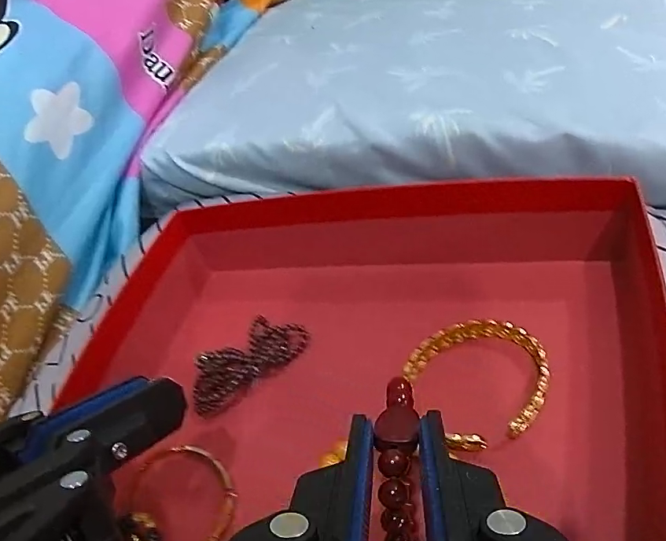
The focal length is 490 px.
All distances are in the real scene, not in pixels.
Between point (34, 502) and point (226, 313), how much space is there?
0.187m

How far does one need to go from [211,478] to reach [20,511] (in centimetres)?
12.7

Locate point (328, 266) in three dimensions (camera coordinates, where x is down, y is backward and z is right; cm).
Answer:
(-0.2, -26.0, -0.3)

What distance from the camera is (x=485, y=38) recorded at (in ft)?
1.134

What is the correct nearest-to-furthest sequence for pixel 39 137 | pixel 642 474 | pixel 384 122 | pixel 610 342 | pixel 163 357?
pixel 642 474
pixel 610 342
pixel 163 357
pixel 384 122
pixel 39 137

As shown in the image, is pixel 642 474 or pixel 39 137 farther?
pixel 39 137

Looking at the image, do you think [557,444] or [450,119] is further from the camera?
[450,119]

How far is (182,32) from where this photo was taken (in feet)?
1.508

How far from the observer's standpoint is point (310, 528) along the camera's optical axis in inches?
2.76

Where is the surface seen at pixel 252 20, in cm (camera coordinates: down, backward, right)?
(-34.3, -60.4, -11.8)

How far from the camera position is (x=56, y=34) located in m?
0.337

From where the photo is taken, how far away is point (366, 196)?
0.726ft

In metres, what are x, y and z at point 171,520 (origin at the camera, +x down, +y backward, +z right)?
(0.105, -0.182, -0.073)

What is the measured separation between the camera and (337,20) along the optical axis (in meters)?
0.499

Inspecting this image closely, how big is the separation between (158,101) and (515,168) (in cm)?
33.5

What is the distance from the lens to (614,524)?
0.123 m

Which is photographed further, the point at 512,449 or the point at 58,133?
the point at 58,133

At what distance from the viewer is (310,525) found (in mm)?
71

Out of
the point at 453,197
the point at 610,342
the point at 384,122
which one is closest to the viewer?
the point at 610,342

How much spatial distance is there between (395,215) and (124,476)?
0.595ft

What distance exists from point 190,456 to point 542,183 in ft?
0.636

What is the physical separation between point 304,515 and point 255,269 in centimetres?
21.3

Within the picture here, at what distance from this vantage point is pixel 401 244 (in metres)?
0.234
